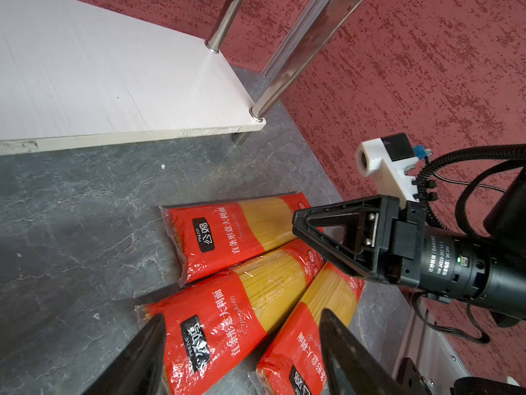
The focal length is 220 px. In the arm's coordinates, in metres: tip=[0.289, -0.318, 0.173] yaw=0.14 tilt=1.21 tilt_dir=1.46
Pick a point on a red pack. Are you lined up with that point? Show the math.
Red pack: at (222, 233)
Where the gripper would land, going straight down: (140, 357)
Gap right in the picture ~ 0.061 m
Gap up in the picture ~ 0.122 m
Picture right, in the arm's axes = (cos(yaw), sin(yaw)) = (cos(0.14), sin(0.14)) = (0.990, 0.140)
Picture up, in the arm's axes = (-sin(yaw), cos(yaw)) = (-0.140, 0.990)
Move = gap right * picture right + gap up * picture up = 0.061 * (0.990, 0.140) + 0.122 * (-0.140, 0.990) = (0.043, 0.129) m
New position = tip + move = (0.289, -0.318) + (0.043, 0.129) = (0.332, -0.189) m
Length of the move = sqrt(0.043**2 + 0.129**2) = 0.136 m
Lined up (within 0.02 m)? 0.136 >= 0.02, so no
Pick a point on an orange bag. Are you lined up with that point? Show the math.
Orange bag: at (222, 314)
Where the gripper would land, going straight down: (140, 357)
Gap right in the picture ~ 0.067 m
Gap up in the picture ~ 0.035 m
Picture right, in the arm's axes = (cos(yaw), sin(yaw)) = (cos(0.14), sin(0.14)) = (0.990, 0.140)
Picture up, in the arm's axes = (-sin(yaw), cos(yaw)) = (-0.140, 0.990)
Move = gap right * picture right + gap up * picture up = 0.067 * (0.990, 0.140) + 0.035 * (-0.140, 0.990) = (0.061, 0.044) m
New position = tip + move = (0.289, -0.318) + (0.061, 0.044) = (0.350, -0.274) m
Length of the move = sqrt(0.061**2 + 0.044**2) = 0.075 m
Lined up (within 0.02 m)? 0.075 >= 0.02, so no
